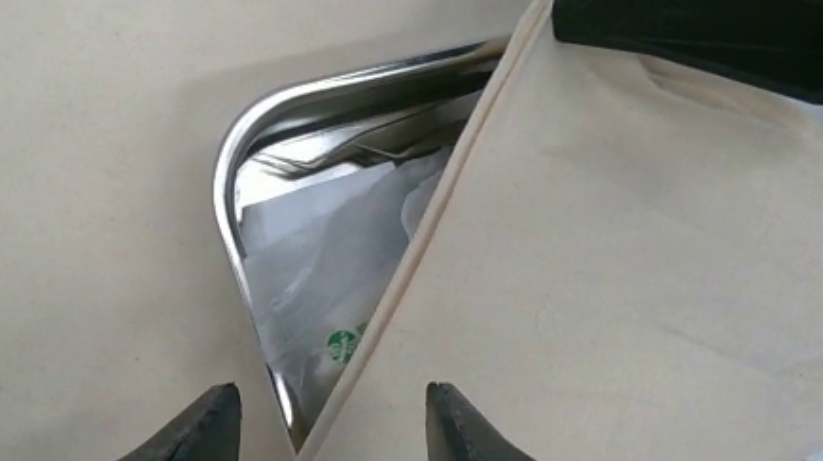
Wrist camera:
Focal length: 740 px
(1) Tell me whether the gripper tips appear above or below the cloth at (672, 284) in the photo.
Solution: Below.
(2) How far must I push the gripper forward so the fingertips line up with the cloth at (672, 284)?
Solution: 84mm forward.
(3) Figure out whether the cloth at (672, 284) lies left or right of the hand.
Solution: Right!
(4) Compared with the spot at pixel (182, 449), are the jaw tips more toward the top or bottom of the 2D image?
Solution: Top.
